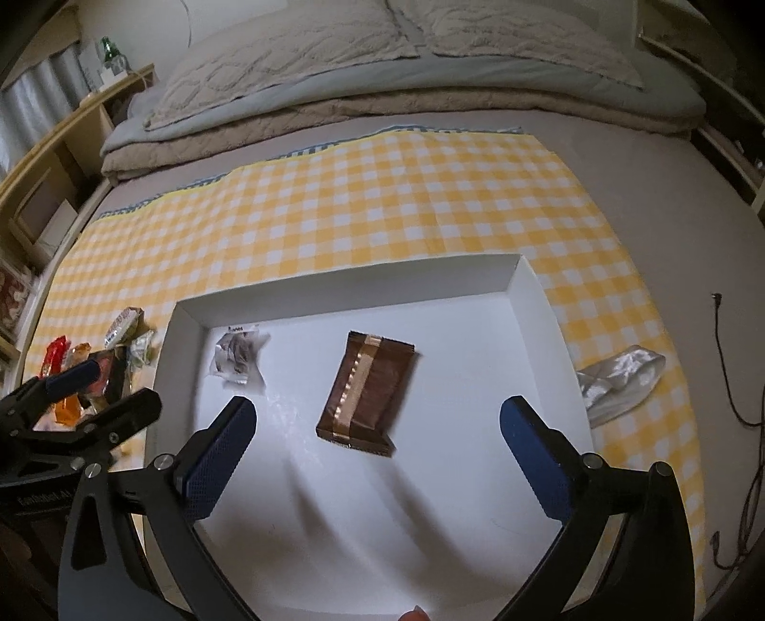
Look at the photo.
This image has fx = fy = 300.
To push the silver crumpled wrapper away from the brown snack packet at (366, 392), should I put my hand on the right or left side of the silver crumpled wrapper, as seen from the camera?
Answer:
Left
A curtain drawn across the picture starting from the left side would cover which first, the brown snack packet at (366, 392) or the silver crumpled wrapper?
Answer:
The brown snack packet
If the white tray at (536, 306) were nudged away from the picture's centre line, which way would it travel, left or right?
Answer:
Right
